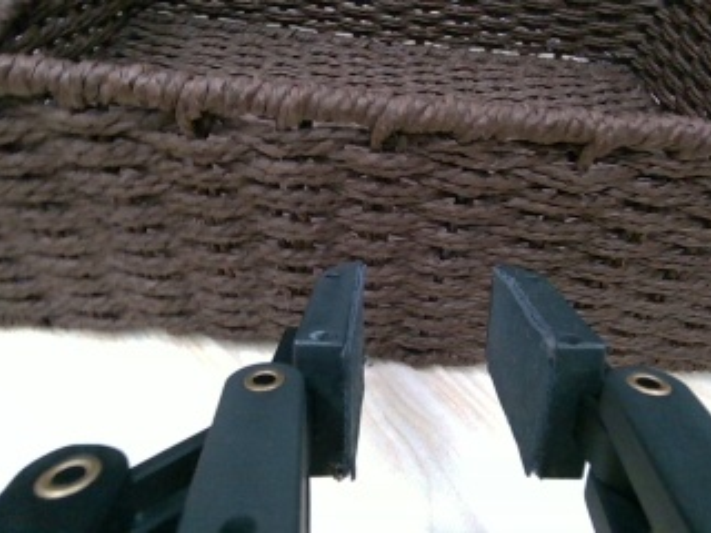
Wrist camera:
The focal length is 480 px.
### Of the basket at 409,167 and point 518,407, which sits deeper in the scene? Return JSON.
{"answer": "basket at 409,167"}

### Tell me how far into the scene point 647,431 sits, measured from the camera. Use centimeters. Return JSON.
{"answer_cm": 5.6}

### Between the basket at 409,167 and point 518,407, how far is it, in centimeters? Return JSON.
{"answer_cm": 7.7}

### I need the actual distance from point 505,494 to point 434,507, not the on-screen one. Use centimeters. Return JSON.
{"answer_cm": 2.8}

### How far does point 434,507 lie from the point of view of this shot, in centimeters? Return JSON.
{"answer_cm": 17.1}

